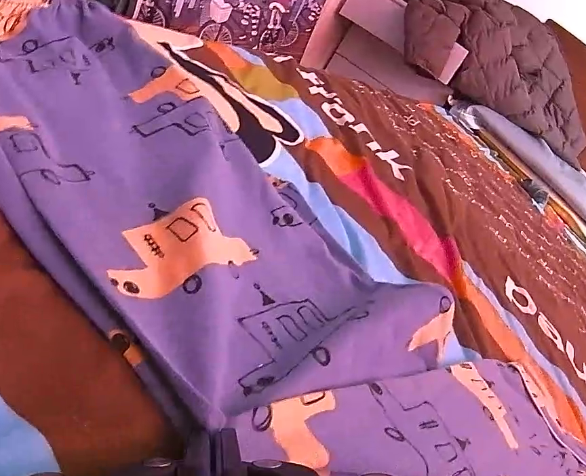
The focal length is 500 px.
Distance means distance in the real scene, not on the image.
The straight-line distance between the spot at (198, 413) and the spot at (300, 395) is 5 cm.
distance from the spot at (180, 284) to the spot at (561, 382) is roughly 40 cm
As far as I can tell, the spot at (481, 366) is 30 cm from the camera.
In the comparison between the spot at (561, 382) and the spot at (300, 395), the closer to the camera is the spot at (300, 395).
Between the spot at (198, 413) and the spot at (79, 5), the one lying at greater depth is the spot at (79, 5).
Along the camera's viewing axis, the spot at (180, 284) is 20 cm out.
